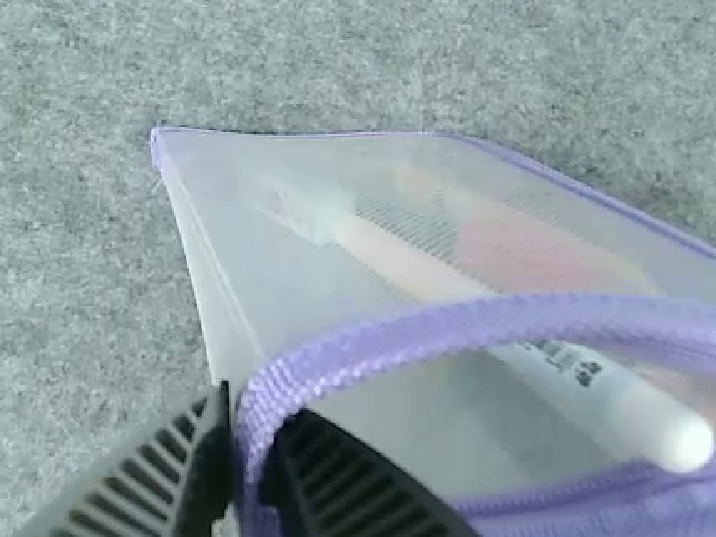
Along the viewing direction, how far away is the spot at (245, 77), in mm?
308mm
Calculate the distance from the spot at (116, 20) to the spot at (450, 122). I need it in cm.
14.3cm
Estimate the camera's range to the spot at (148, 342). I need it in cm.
28.7cm
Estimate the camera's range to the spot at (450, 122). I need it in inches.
12.6in
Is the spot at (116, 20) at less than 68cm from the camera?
Yep
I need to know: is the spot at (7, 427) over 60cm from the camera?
Nope
